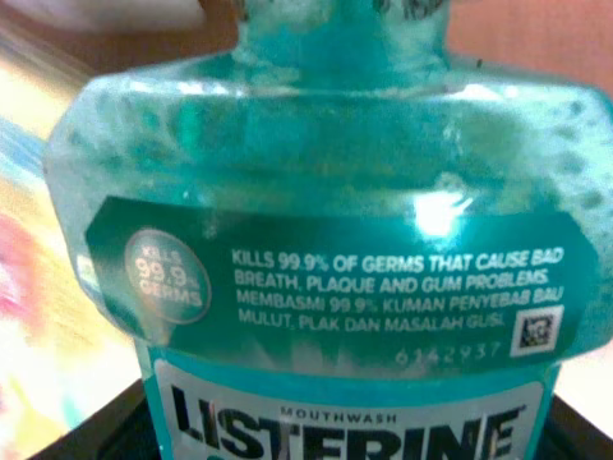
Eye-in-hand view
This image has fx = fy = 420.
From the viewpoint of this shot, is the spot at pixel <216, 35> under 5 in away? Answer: no
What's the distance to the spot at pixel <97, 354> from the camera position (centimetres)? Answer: 17.5 cm
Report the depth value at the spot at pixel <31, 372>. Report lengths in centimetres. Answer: 17.8 cm
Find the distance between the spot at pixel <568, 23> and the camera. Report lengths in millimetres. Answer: 154 mm
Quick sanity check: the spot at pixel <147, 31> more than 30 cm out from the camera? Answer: no
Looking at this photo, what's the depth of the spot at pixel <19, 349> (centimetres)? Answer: 17.8 cm
